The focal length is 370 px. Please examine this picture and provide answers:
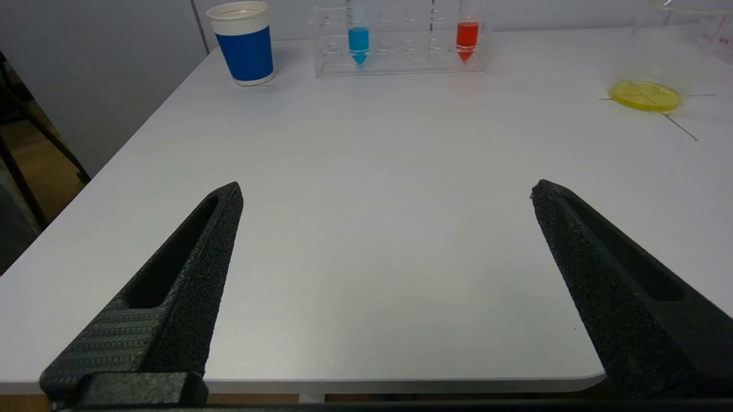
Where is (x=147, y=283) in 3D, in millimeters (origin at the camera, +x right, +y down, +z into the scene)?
(-47, 18, 80)

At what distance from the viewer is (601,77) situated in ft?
1.572

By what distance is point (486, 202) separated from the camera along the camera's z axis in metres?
0.311

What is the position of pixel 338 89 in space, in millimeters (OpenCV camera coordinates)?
(-32, -151, 489)

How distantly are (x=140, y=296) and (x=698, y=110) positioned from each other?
543mm

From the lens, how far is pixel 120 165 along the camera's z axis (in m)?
0.379

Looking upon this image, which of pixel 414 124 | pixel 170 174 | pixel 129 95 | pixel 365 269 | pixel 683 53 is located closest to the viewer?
pixel 365 269

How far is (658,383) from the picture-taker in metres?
0.068

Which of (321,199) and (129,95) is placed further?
(129,95)

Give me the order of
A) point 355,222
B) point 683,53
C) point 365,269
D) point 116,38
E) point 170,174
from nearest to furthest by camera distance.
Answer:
point 365,269, point 355,222, point 170,174, point 683,53, point 116,38

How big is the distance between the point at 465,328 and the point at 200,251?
0.605 feet

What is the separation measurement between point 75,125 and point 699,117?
3.741 ft

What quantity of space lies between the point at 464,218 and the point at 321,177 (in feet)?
0.446

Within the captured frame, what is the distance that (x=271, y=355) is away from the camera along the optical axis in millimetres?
221

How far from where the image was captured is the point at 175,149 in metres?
0.397

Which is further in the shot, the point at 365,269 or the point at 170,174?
the point at 170,174

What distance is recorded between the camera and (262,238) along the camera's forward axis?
29.3 centimetres

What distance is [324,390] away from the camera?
0.210 meters

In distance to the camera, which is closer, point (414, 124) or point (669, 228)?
point (669, 228)

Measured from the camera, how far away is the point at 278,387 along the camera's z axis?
0.691 feet

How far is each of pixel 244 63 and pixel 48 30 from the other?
516mm

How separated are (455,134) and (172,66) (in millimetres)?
624

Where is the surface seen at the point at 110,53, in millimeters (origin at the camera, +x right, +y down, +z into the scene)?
(-501, -297, 726)
